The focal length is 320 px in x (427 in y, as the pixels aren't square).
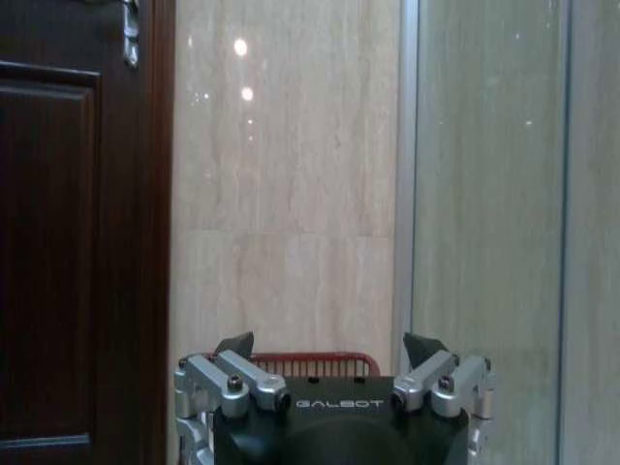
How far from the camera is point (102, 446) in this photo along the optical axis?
698 mm

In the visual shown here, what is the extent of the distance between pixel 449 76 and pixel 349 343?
1.414 feet

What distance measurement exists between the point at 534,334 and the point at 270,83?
0.548m

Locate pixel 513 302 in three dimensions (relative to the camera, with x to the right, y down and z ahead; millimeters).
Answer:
(262, 64, 405)

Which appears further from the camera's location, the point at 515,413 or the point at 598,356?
the point at 515,413

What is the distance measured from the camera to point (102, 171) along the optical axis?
0.696 meters

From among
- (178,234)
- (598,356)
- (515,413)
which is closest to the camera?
(598,356)

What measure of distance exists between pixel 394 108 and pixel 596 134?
392 millimetres

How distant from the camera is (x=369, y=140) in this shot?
0.673 metres

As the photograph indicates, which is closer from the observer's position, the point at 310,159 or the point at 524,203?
the point at 524,203

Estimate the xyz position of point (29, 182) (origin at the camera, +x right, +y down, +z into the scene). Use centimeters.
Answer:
(-60.9, -8.7, 67.9)

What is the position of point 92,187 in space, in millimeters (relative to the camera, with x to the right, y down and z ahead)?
(-483, -81, 693)

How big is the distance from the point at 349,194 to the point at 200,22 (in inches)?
15.56

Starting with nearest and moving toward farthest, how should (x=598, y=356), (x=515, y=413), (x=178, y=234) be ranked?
(x=598, y=356) → (x=515, y=413) → (x=178, y=234)

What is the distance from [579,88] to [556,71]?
0.116 ft

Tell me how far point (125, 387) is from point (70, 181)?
0.361 m

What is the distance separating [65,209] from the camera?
68.7 centimetres

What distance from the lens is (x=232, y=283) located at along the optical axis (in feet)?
2.099

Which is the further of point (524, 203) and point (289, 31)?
point (289, 31)

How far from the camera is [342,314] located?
66.9 centimetres

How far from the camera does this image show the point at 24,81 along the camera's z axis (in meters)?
0.678

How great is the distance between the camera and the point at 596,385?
1.033 feet

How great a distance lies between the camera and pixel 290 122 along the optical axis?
651 mm
